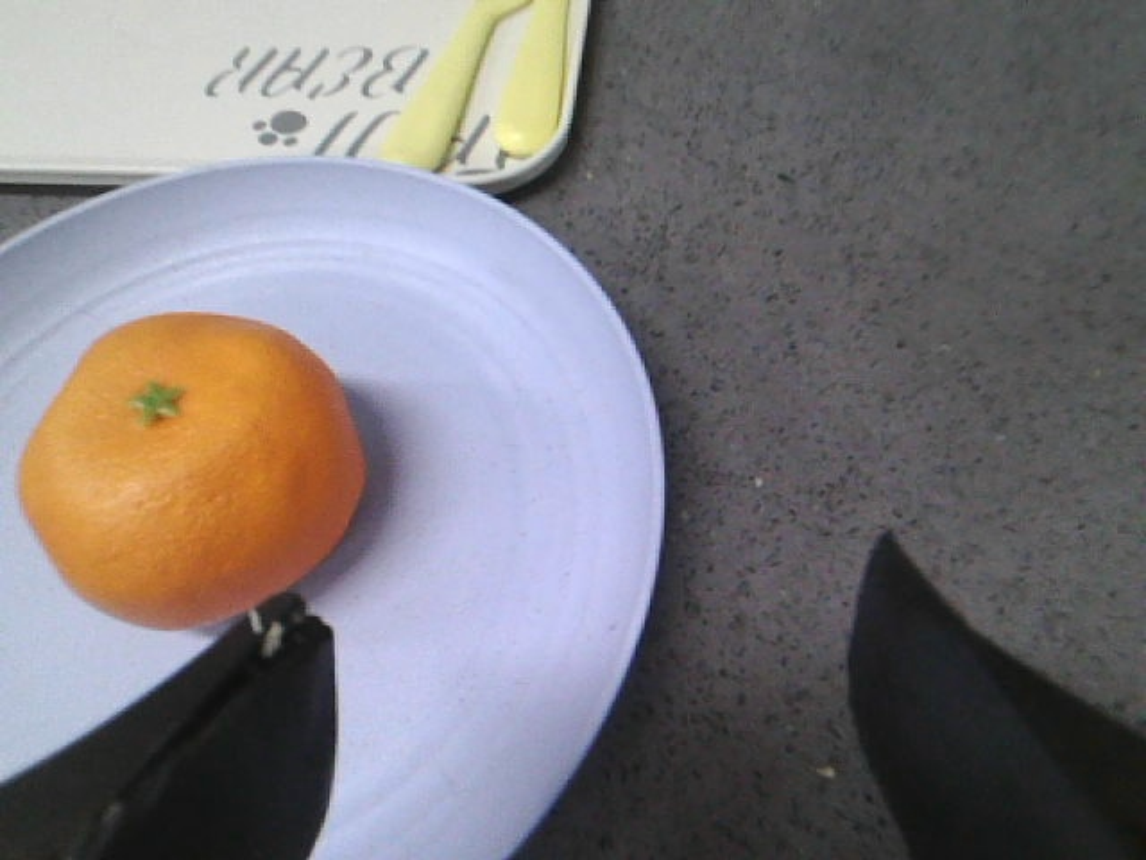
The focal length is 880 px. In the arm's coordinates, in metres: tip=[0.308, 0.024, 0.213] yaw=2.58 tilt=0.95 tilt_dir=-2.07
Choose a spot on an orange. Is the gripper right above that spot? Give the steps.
Orange: pixel (188, 466)
Spot straight below the gripper: (632, 800)
Offset right in the picture ≈ -0.083 m
Offset up in the picture ≈ 0.054 m
Picture right, in the arm's axes = (cos(yaw), sin(yaw)) = (cos(2.58), sin(2.58)) = (-0.846, 0.533)
Picture up, in the arm's axes = (-sin(yaw), cos(yaw)) = (-0.533, -0.846)
Move = offset right * picture right + offset up * picture up = -0.083 * (-0.846, 0.533) + 0.054 * (-0.533, -0.846) = (0.041, -0.090) m
New position = tip + move = (0.308, 0.024) + (0.041, -0.090) = (0.349, -0.066) m
Distance to move = sqrt(0.041^2 + (-0.090)^2) = 0.099 m
Lined up (within 0.02 m)? 0.099 >= 0.02, so no
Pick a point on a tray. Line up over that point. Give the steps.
Tray: pixel (106, 92)
Spot straight below the gripper: (632, 800)
Offset right in the picture ≈ -0.187 m
Offset up in the picture ≈ 0.254 m
Picture right, in the arm's axes = (cos(yaw), sin(yaw)) = (cos(2.58), sin(2.58)) = (-0.846, 0.533)
Picture up, in the arm's axes = (-sin(yaw), cos(yaw)) = (-0.533, -0.846)
Move = offset right * picture right + offset up * picture up = -0.187 * (-0.846, 0.533) + 0.254 * (-0.533, -0.846) = (0.023, -0.315) m
New position = tip + move = (0.308, 0.024) + (0.023, -0.315) = (0.331, -0.291) m
Distance to move = sqrt(0.023^2 + (-0.315)^2) = 0.316 m
Lined up already (within 0.02 m)? 0.316 >= 0.02, so no
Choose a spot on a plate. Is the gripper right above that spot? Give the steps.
Plate: pixel (520, 520)
Spot straight below the gripper: (632, 800)
Offset right in the picture ≈ -0.025 m
Offset up in the picture ≈ 0.067 m
Picture right, in the arm's axes = (cos(yaw), sin(yaw)) = (cos(2.58), sin(2.58)) = (-0.846, 0.533)
Picture up, in the arm's axes = (-sin(yaw), cos(yaw)) = (-0.533, -0.846)
Move = offset right * picture right + offset up * picture up = -0.025 * (-0.846, 0.533) + 0.067 * (-0.533, -0.846) = (-0.015, -0.070) m
New position = tip + move = (0.308, 0.024) + (-0.015, -0.070) = (0.293, -0.046) m
Distance to move = sqrt((-0.015)^2 + (-0.070)^2) = 0.072 m
Lined up (within 0.02 m)? 0.072 >= 0.02, so no
